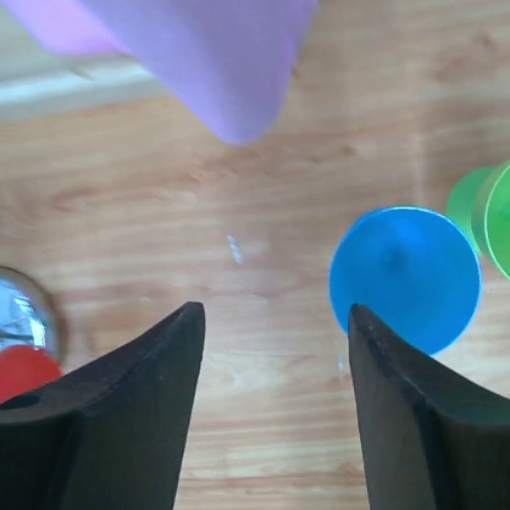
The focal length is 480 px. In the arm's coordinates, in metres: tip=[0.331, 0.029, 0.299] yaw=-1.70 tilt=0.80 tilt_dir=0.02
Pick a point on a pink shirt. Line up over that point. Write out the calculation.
Pink shirt: pixel (188, 37)
Going straight down, the gripper lands at: (337, 250)
Gap right in the picture: about -0.035 m
Gap up in the picture: about 0.094 m
Picture right, in the arm's axes = (cos(yaw), sin(yaw)) = (cos(-1.70), sin(-1.70)) = (-0.129, -0.992)
Picture up, in the arm's axes = (-sin(yaw), cos(yaw)) = (0.992, -0.129)
Move = gap right * picture right + gap up * picture up = -0.035 * (-0.129, -0.992) + 0.094 * (0.992, -0.129) = (0.098, 0.023) m
New position = tip + move = (0.331, 0.029) + (0.098, 0.023) = (0.429, 0.052) m
Length of the move = sqrt(0.098^2 + 0.023^2) = 0.101 m
Lined up before moving (within 0.02 m)? 0.101 >= 0.02, so no
